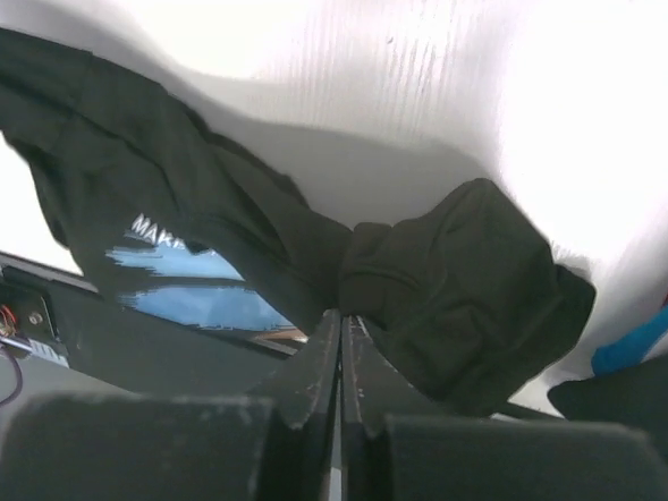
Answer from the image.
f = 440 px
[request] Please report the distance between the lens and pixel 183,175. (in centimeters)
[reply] ~31.3 cm
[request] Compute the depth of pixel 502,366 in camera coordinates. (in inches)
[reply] ~13.1 in
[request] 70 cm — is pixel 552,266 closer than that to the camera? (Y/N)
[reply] Y
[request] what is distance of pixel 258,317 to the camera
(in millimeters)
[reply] ~395 mm
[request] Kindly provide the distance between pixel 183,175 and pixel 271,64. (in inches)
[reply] ~3.8 in
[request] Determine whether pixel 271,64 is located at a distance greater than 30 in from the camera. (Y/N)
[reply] N
